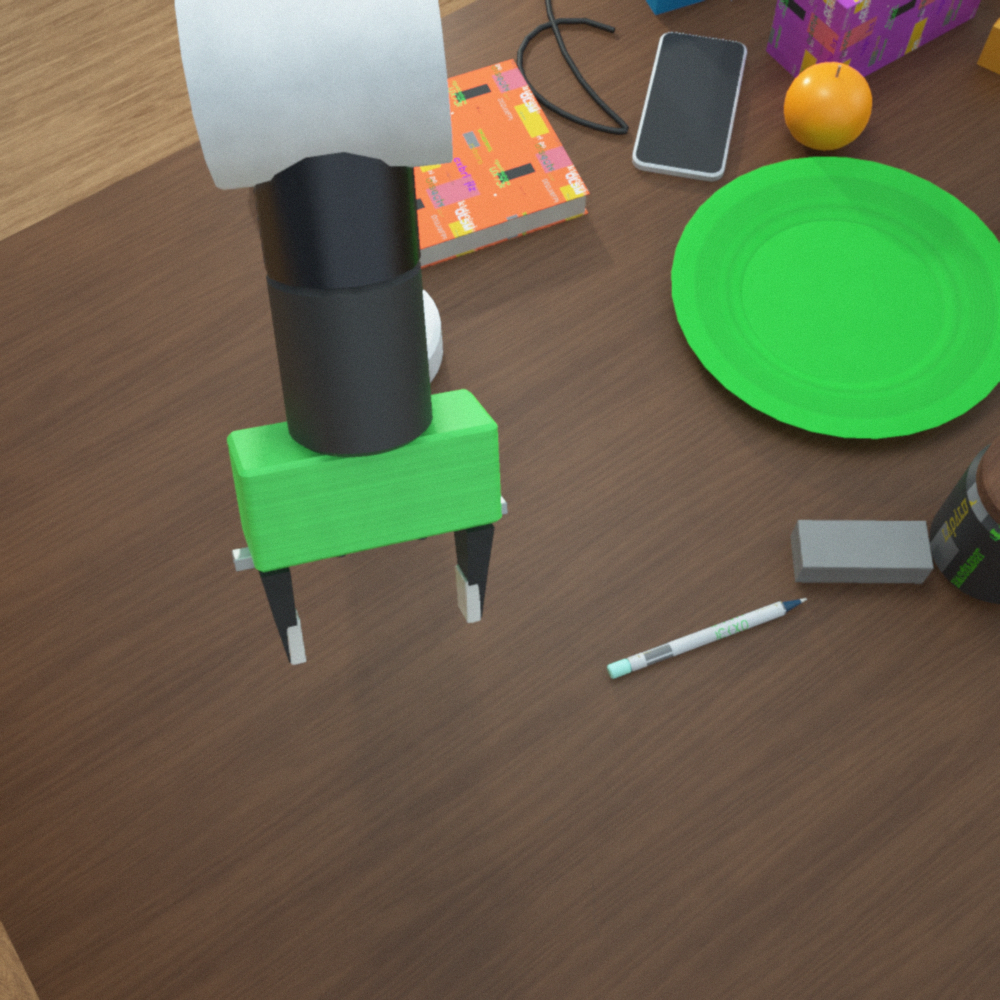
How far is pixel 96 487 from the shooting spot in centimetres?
81.6

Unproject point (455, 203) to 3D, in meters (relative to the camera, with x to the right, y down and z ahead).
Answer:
(-0.033, -0.221, 0.895)

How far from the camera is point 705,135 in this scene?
0.94 m

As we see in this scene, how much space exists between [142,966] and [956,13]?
36.54 inches

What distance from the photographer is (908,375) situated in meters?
0.84

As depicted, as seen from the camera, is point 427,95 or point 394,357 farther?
point 394,357

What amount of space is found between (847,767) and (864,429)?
0.23 m

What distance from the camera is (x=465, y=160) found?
91.4 centimetres

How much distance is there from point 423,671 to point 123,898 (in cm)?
21.7

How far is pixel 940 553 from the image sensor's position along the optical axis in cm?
76.4

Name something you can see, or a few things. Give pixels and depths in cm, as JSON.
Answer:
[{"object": "plate", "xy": [842, 297], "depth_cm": 87.3}]

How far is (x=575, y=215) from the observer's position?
916mm

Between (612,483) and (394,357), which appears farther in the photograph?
(612,483)

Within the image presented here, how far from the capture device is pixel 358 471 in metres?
0.47

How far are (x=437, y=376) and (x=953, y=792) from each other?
431 millimetres

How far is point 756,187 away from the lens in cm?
90.9

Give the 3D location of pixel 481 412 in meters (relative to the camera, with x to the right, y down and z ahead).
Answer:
(-0.007, -0.035, 0.487)

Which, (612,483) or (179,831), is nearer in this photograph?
(179,831)
